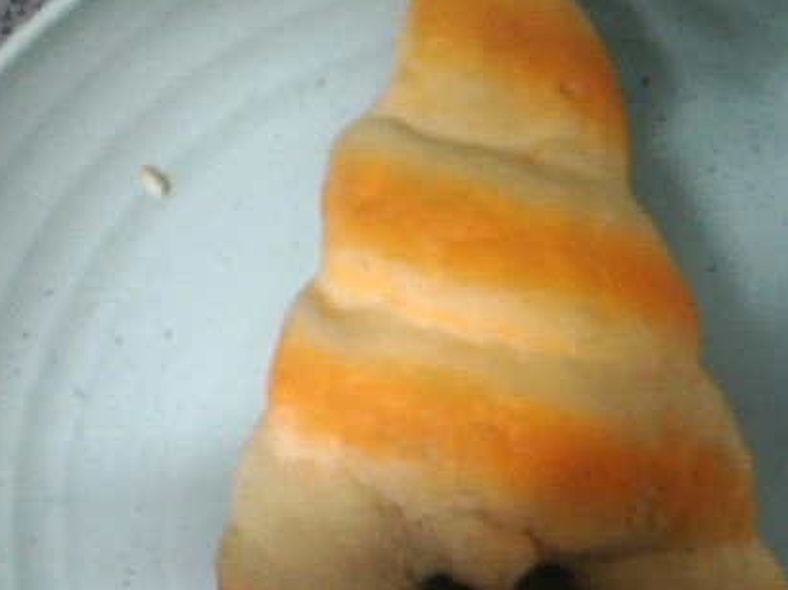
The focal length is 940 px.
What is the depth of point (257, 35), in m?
0.14
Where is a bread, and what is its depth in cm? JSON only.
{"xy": [495, 405], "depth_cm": 11.2}
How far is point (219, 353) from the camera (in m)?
0.15
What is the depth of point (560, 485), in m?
0.11
